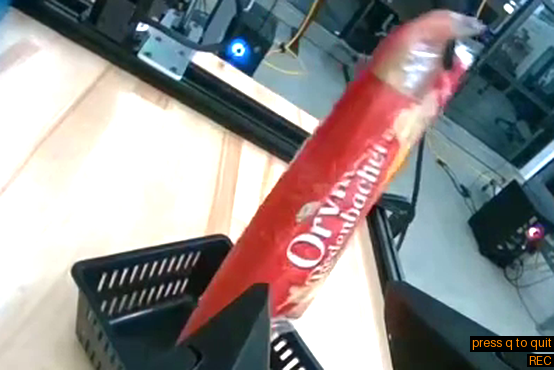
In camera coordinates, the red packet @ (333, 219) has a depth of 14.8cm.
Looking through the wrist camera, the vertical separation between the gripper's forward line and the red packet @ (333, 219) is 0.7cm up.
